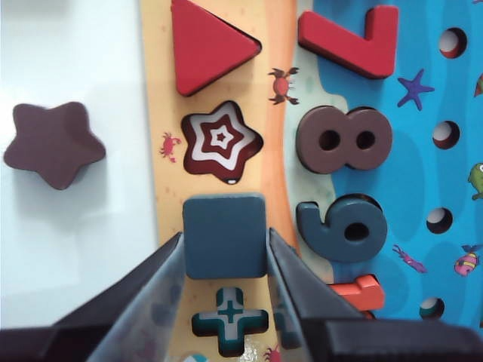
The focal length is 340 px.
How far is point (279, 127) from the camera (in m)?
0.145
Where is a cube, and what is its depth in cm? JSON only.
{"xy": [225, 235], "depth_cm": 13.4}
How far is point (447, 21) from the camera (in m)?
0.142
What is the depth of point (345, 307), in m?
0.085
